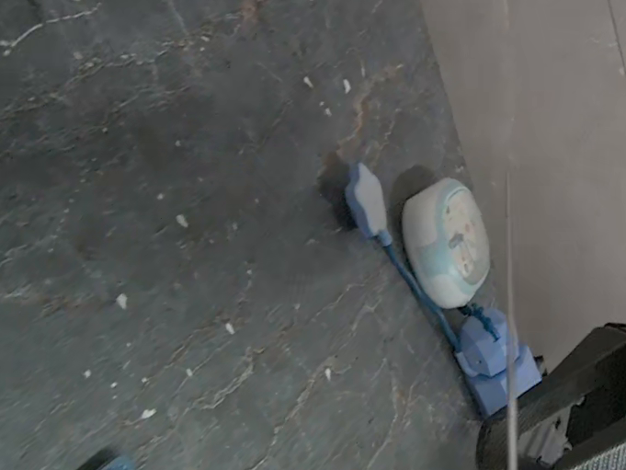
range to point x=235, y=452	34 centimetres
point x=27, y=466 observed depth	27 centimetres
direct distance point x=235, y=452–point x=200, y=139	15 centimetres
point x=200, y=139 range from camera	37 centimetres
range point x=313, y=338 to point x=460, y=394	19 centimetres
